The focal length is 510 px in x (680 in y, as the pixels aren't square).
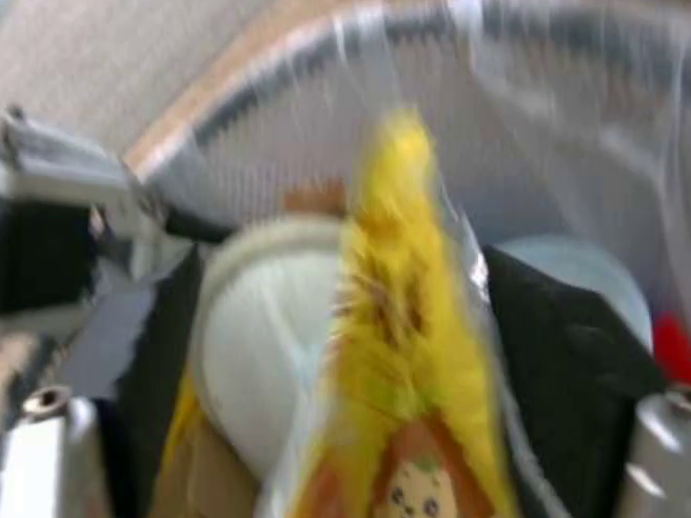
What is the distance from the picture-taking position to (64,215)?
157 mm

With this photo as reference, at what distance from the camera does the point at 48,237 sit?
0.157 metres

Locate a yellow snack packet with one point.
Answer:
(390, 371)

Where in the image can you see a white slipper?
(258, 349)

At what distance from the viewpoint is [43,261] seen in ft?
0.519

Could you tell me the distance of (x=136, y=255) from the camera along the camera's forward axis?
0.178 m
